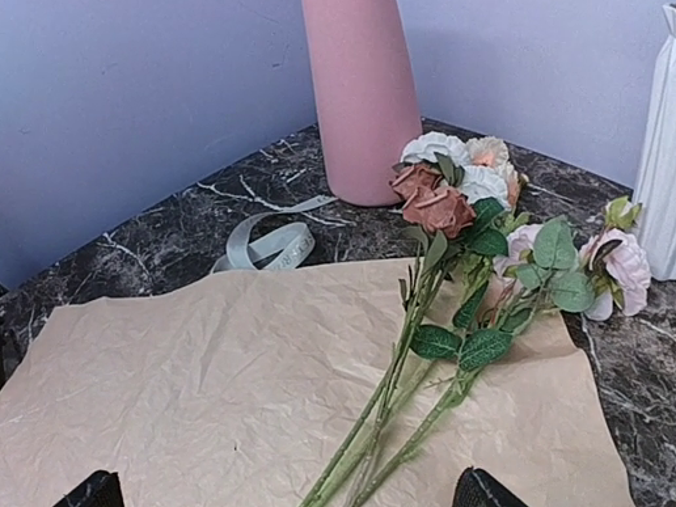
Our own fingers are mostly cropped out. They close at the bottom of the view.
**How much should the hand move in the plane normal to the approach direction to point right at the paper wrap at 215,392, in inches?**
2 to the left, 6 down

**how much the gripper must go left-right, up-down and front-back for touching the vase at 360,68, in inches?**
3 to the right, 4 up, 15 forward

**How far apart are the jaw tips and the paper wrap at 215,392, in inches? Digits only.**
11

